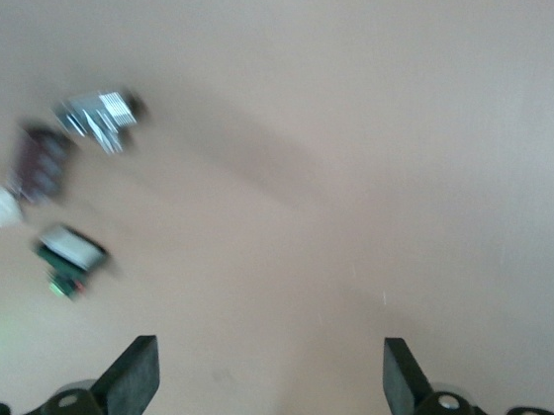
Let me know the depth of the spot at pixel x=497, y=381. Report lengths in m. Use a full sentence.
The camera sees the spot at pixel x=497, y=381 at a depth of 0.316 meters.
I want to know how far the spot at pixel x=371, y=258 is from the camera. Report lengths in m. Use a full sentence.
The estimated depth of the spot at pixel x=371, y=258 from the camera is 0.303 meters.
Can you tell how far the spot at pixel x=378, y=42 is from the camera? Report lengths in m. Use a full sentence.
From the viewpoint of this photo, the spot at pixel x=378, y=42 is 0.251 meters away.
